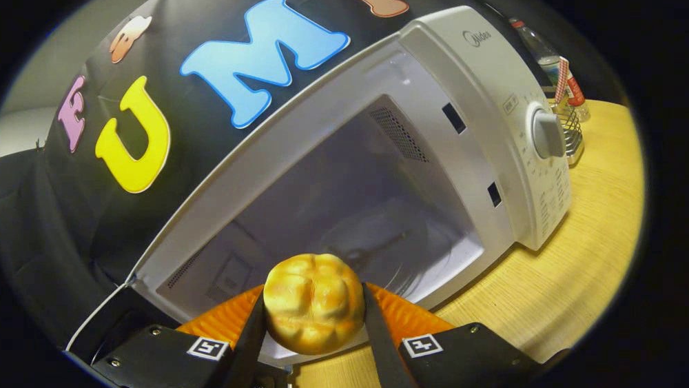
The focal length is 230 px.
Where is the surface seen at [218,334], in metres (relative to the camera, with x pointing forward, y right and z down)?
(0.067, -0.052, 0.070)

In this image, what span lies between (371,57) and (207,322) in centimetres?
19.5

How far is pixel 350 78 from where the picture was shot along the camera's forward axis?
0.123 m

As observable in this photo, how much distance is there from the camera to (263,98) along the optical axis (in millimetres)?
410

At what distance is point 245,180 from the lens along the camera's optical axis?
0.423ft

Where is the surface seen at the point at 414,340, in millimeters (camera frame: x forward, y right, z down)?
(65, 29, 63)

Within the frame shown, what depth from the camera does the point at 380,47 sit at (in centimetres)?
11.8

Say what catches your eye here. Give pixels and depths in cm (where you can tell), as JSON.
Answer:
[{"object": "round dial", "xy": [547, 134]}, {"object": "white microwave", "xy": [489, 100]}, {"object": "plastic bottle", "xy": [541, 52]}, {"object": "golden bread bun", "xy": [314, 302], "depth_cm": 10.4}]

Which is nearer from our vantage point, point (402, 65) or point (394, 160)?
point (402, 65)

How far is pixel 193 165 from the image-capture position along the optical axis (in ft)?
1.400

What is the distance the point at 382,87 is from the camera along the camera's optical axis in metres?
0.129

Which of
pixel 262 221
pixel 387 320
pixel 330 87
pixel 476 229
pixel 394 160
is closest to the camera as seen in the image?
pixel 387 320

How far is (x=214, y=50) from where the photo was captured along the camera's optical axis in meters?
0.357

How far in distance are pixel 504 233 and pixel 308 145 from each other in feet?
0.687

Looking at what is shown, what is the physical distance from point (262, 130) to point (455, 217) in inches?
7.71

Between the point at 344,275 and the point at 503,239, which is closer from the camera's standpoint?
the point at 344,275

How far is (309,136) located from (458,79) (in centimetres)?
12.1

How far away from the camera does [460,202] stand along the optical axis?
0.570 feet
